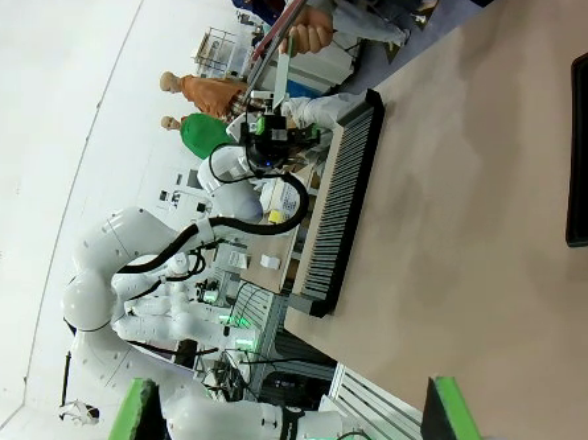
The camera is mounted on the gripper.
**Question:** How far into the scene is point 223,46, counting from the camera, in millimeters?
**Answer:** 5398 millimeters from the camera.

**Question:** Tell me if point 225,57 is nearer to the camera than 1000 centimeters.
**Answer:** Yes

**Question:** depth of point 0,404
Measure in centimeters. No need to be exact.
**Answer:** Roughly 459 centimeters.

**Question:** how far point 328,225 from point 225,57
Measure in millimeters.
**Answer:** About 4854 millimeters apart.

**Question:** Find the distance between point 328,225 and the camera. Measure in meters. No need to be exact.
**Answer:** Maybe 1.04 meters.

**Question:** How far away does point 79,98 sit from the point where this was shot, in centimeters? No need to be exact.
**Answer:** 522 centimeters, roughly.

